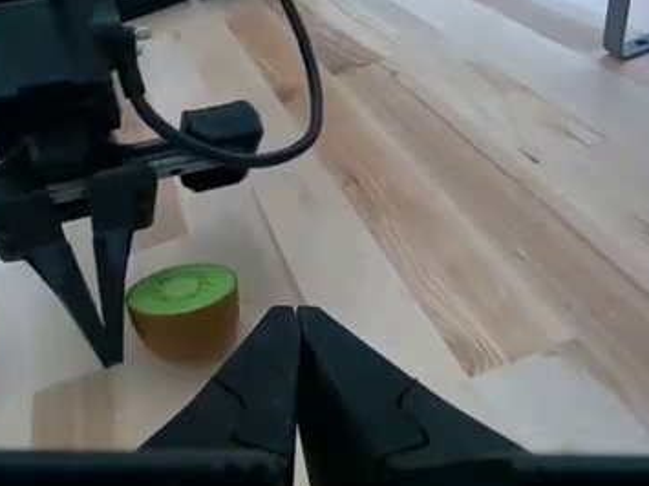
Sliding the kiwi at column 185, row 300 straight sideways out of the frame, which way is the longer trip, right or left?
Options: left | right
right
If the wrist turned the camera toward the kiwi, would it be turning left or right?
Options: right | left
left
